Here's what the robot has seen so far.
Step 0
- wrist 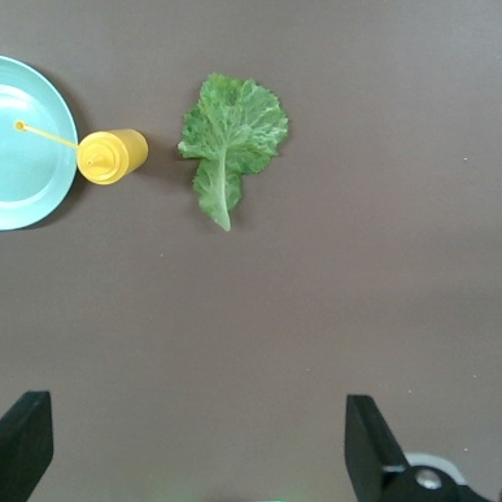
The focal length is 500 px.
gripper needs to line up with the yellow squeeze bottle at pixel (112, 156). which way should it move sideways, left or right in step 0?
left
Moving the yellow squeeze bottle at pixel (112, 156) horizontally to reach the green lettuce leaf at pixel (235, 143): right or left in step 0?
right
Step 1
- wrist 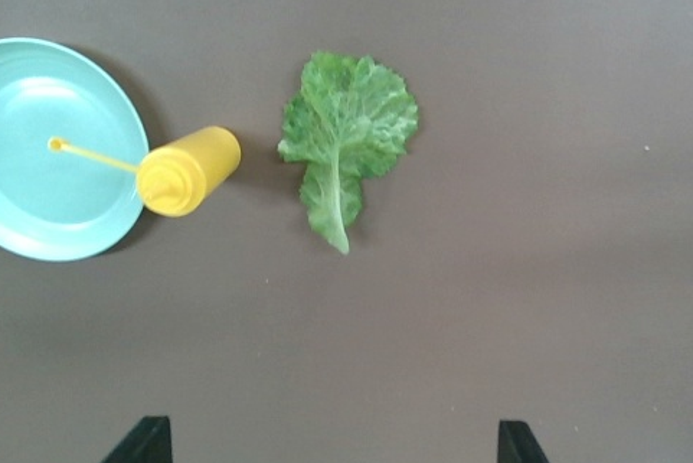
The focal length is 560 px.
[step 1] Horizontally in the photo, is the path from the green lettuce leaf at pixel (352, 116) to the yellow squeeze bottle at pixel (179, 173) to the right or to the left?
left
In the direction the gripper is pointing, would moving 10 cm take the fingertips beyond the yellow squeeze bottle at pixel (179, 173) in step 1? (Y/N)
N
